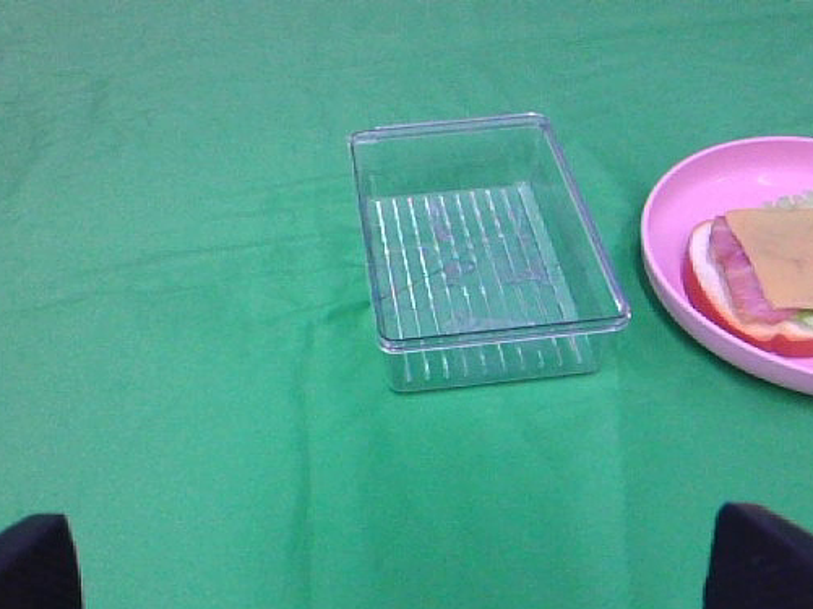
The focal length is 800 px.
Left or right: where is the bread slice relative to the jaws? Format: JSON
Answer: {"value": "right"}
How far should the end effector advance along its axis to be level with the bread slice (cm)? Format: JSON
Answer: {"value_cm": 30.8}
